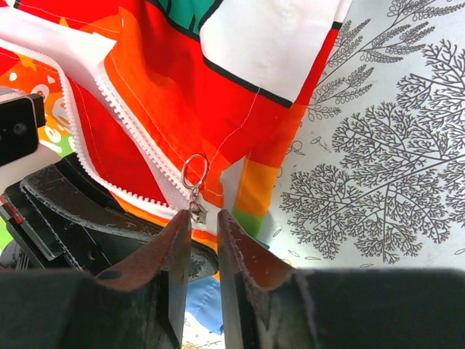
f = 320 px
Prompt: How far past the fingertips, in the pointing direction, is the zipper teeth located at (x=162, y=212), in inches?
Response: around 0.6 inches

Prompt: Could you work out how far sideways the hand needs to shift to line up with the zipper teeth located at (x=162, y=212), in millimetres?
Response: 23 millimetres to the left

